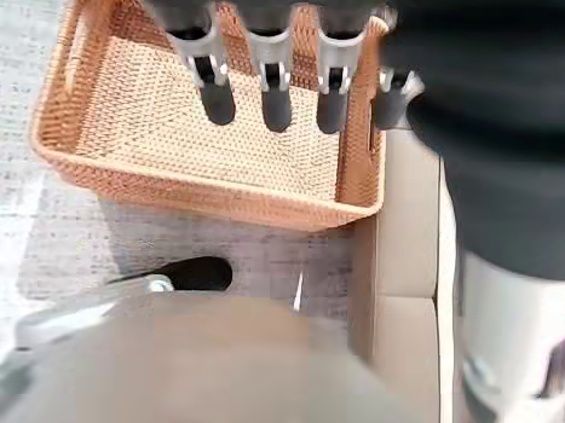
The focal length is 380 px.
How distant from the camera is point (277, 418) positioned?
0.128 metres

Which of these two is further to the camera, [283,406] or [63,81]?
[63,81]

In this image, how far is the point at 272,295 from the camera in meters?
0.650

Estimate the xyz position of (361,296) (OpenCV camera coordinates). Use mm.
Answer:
(104, 112, 480)

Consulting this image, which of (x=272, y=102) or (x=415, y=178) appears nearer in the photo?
(x=272, y=102)

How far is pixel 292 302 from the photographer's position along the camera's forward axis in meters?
0.652

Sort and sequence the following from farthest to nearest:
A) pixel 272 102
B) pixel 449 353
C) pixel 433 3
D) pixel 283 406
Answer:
pixel 449 353 → pixel 272 102 → pixel 283 406 → pixel 433 3

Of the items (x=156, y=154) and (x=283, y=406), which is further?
(x=156, y=154)

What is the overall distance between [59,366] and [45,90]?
372 mm

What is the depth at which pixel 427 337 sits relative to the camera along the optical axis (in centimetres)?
41.3

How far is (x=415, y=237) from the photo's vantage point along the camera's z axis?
0.443 metres

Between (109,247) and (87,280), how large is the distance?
0.198 feet

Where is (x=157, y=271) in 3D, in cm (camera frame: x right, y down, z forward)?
(-19.6, 9.6, 61.6)

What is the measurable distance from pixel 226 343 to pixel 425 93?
0.460 feet

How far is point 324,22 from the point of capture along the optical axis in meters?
0.104

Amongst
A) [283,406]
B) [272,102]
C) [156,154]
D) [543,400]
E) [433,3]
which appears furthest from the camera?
[156,154]

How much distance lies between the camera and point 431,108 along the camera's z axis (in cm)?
6.1

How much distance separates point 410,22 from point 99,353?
0.502 feet

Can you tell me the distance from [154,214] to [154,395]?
55.0 centimetres

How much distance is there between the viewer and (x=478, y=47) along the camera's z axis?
4.8 centimetres

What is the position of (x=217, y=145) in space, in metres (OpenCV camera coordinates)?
(-0.089, -0.091, 0.548)

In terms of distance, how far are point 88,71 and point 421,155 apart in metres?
0.427

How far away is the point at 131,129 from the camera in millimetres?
528
